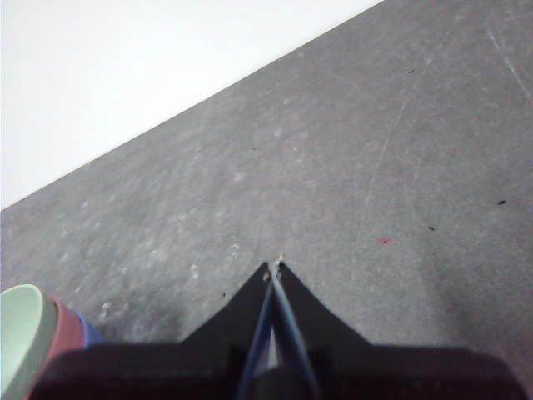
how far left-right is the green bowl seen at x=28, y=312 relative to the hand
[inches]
left: 8.1

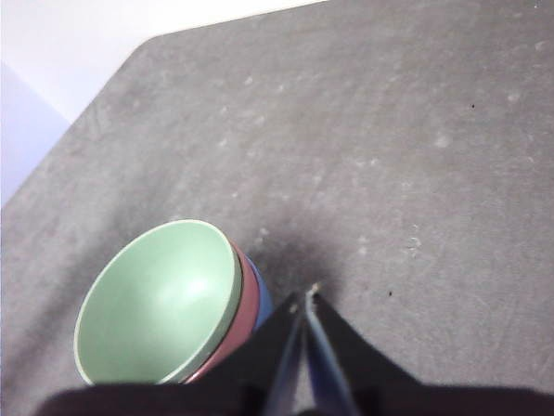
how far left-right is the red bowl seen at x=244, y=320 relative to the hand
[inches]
left: 1.7

